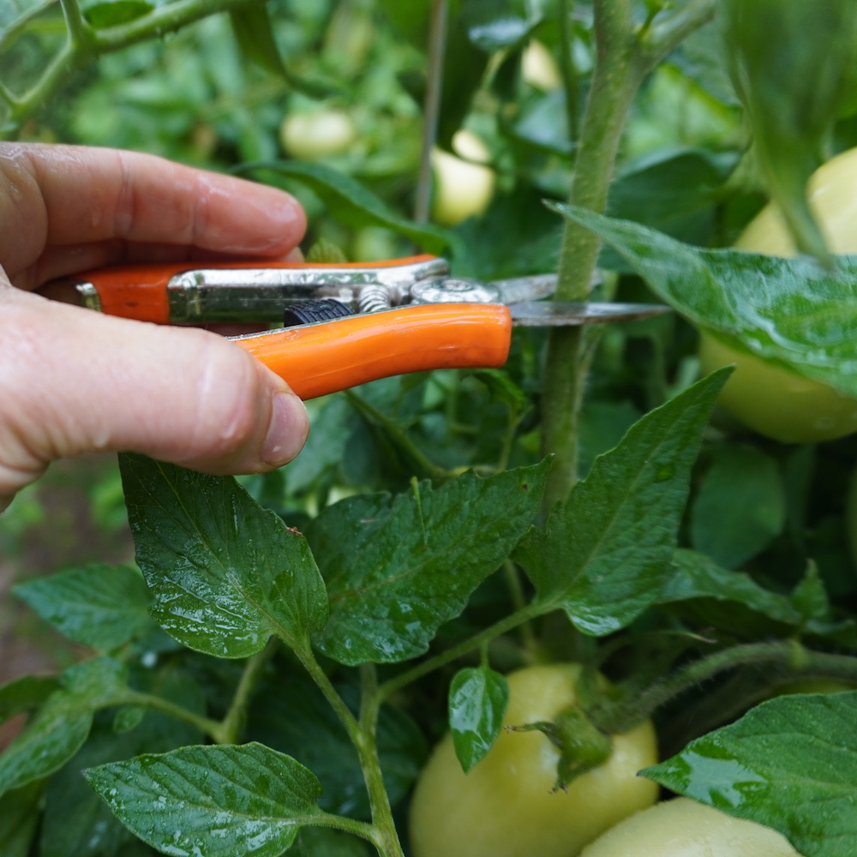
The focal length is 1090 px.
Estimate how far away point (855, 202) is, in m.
0.25
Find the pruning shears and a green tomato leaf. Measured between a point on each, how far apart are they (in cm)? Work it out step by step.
Pruning shears: at (340, 313), depth ≈ 25.1 cm
Green tomato leaf: at (622, 518), depth ≈ 21.5 cm
Offset in the image plane ≈ 7.0 cm
Depth offset = 25.1 - 21.5 = 3.6 cm
Total distance = sqrt(offset in the image plane^2 + depth offset^2) = sqrt(7.0^2 + 3.6^2) = 7.9 cm
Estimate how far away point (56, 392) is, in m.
0.19
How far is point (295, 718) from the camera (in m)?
0.27
